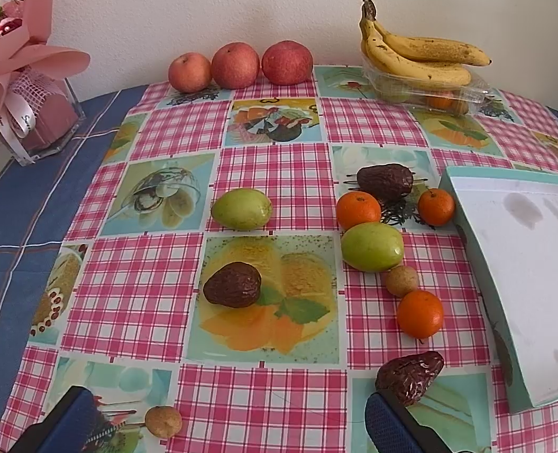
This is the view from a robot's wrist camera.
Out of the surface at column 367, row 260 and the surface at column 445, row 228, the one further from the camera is the surface at column 445, row 228.
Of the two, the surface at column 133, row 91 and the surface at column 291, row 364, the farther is the surface at column 133, row 91.
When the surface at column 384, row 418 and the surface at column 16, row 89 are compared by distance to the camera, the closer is the surface at column 384, row 418.
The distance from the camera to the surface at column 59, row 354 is 21.9 centimetres.
